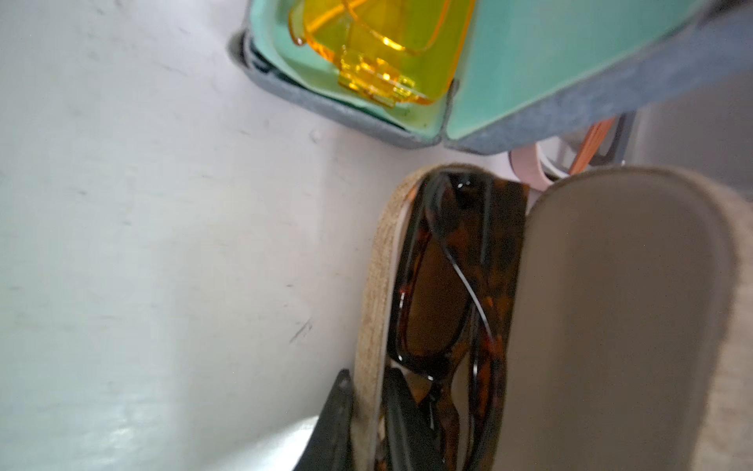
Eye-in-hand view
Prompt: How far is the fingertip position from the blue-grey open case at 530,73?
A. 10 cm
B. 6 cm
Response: A

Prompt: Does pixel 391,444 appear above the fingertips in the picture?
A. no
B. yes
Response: A

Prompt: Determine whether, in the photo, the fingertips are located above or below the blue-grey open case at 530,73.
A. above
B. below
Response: B

